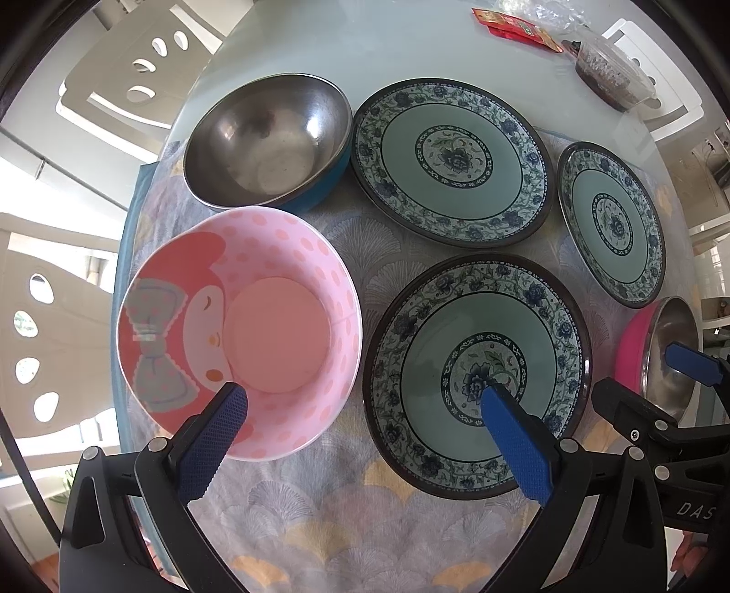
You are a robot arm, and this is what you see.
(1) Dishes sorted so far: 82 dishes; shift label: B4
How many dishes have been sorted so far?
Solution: 82 dishes
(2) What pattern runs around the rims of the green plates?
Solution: A band of dark blue flowers and leaves runs around their rims.
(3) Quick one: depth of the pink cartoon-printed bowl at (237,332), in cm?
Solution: 18.6
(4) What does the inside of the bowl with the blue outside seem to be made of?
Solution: Shiny metal, likely steel
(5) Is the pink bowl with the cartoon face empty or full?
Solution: Empty
